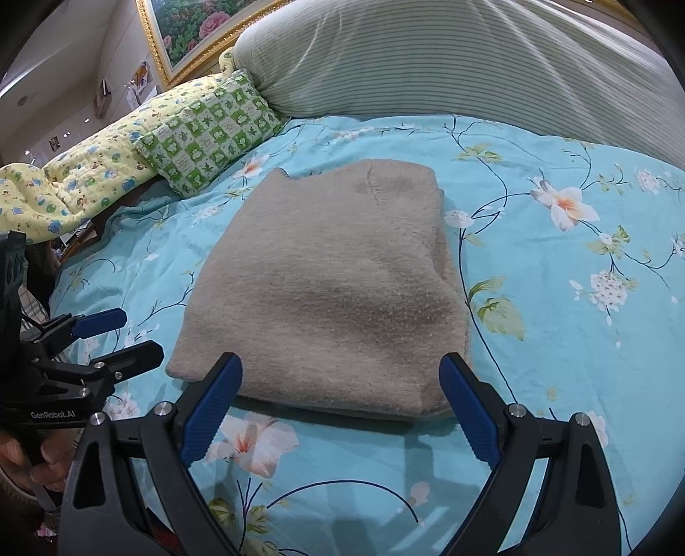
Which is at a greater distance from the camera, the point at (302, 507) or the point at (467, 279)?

Looks like the point at (467, 279).

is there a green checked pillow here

yes

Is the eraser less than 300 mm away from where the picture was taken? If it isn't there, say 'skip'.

skip

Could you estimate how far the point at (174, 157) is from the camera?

Around 424 mm.

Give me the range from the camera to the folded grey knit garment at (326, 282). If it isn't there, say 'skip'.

The depth is 159 mm.

